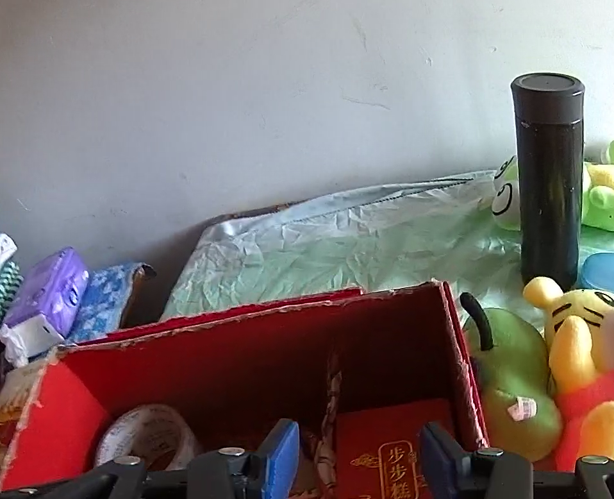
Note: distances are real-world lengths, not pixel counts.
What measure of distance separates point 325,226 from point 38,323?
1.342ft

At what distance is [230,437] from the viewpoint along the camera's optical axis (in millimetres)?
377

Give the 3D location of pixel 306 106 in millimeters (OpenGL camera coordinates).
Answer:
(-3, 194, -633)

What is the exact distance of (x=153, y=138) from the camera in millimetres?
683

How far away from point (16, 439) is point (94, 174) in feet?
1.787

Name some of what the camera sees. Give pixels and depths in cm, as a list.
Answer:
- red packet (398, 473): 27.5 cm
- black flask (546, 184): 37.2 cm

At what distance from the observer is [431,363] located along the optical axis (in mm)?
312

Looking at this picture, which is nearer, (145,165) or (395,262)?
(395,262)

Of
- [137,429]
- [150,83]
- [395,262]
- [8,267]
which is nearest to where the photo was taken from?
[137,429]

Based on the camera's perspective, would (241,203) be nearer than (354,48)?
No

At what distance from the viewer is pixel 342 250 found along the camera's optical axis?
572mm

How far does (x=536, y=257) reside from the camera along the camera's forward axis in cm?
41.8

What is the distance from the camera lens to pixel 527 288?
339 mm

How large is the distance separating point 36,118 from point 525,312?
2.475 ft

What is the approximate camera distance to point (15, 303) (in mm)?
605

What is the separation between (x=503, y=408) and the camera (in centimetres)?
25.0

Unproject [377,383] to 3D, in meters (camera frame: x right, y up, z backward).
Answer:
(0.049, -0.094, -0.326)

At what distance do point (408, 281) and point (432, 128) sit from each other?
249mm
